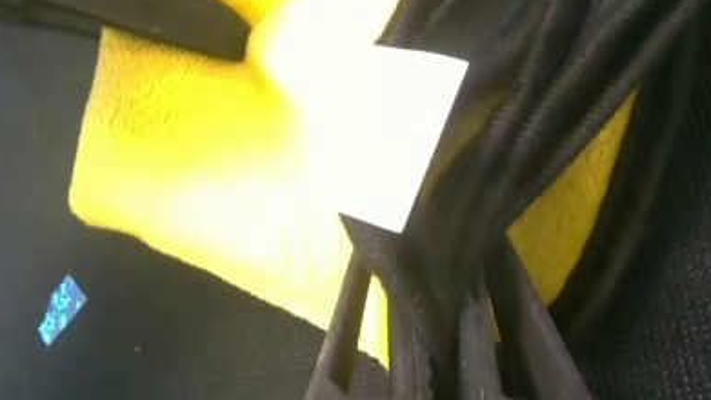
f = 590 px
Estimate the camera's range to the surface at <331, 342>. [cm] That's 9.5 cm.
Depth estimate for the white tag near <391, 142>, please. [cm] Roughly 9.8 cm from the viewpoint.
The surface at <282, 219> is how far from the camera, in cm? Roughly 14.3 cm from the viewpoint.
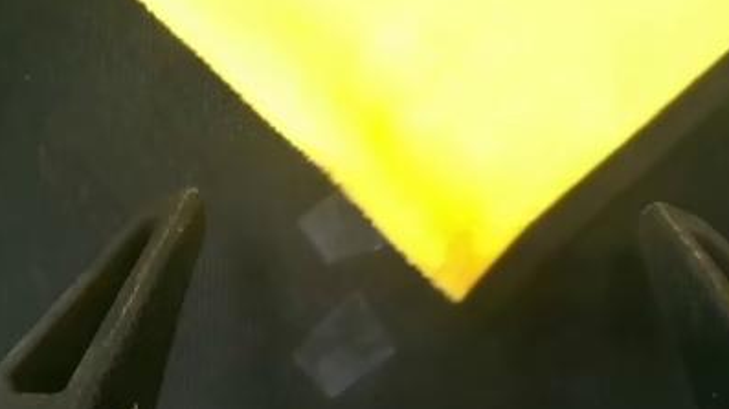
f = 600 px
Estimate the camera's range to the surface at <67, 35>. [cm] That's 15.3 cm.
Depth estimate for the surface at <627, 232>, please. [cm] Roughly 14.9 cm from the viewpoint.
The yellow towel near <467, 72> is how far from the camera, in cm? Roughly 14.2 cm from the viewpoint.
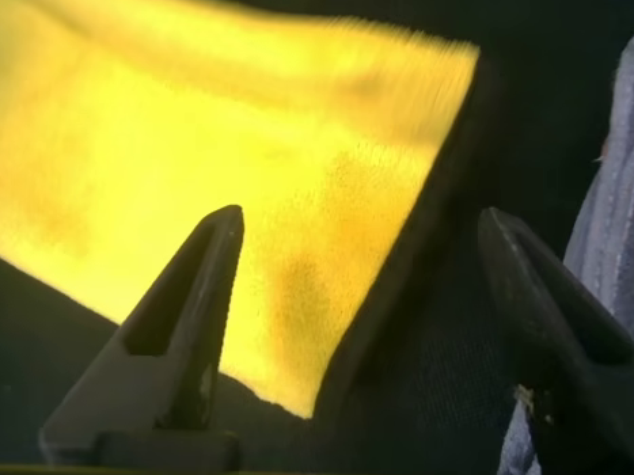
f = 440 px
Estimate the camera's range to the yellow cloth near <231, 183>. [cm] That's 19.0 cm.
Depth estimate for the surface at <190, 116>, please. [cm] Roughly 19.6 cm from the viewpoint.
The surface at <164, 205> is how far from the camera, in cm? Roughly 19.3 cm from the viewpoint.
